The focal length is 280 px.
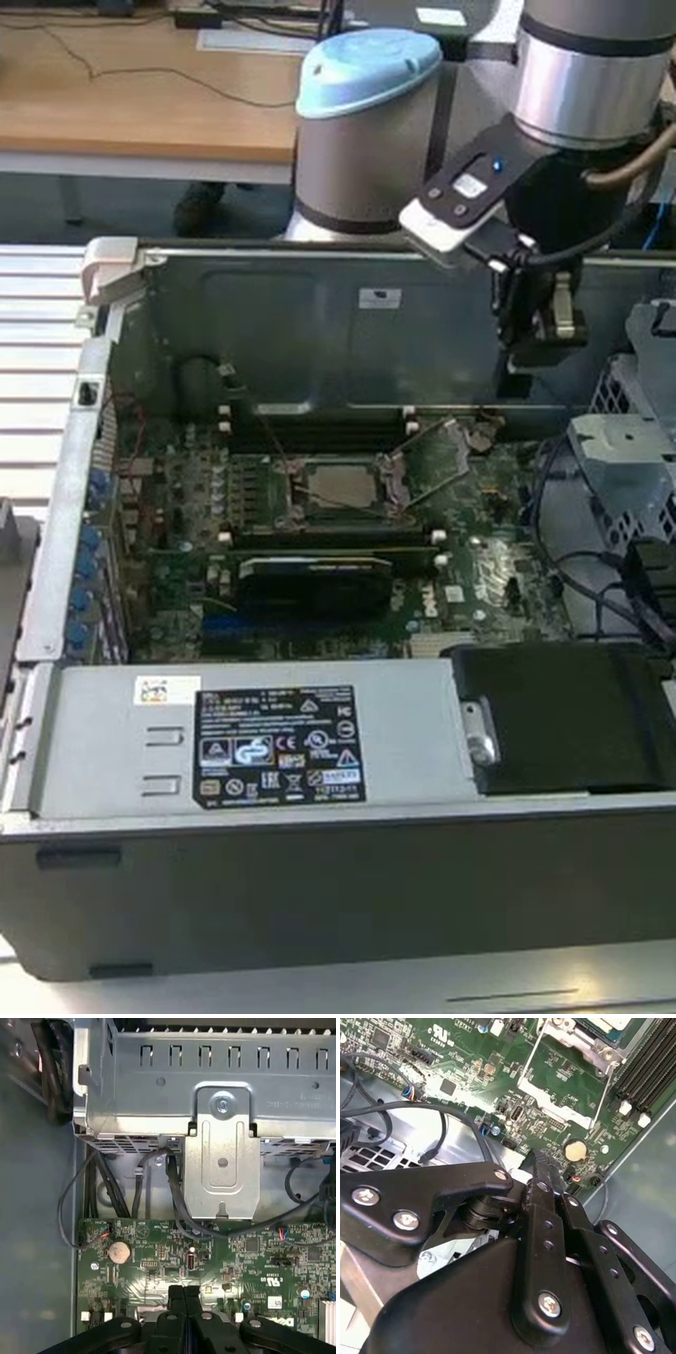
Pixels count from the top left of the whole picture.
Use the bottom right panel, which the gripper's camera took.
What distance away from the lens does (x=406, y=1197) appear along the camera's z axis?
3.05 inches

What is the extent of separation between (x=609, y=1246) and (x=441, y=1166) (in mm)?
66

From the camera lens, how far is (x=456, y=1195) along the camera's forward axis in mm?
94

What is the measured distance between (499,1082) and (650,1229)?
0.160 meters

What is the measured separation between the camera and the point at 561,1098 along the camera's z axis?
23.2 centimetres

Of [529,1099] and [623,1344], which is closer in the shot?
[623,1344]

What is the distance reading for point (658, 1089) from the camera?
22.1 centimetres

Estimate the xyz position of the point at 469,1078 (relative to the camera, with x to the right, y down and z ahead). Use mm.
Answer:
(-31, -87, 227)

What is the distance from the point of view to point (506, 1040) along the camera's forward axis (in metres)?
0.193

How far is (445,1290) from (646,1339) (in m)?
0.048

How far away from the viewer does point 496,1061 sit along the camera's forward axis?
0.219m

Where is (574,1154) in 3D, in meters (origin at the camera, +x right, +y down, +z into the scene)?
(0.061, -0.028, 0.253)

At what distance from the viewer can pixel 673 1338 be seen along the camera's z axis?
0.081 m

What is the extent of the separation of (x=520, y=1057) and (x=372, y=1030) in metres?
0.113

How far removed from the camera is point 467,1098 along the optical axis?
0.236m

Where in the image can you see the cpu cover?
[557, 1105]

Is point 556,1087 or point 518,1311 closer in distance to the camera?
point 518,1311

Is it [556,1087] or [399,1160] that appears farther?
[399,1160]
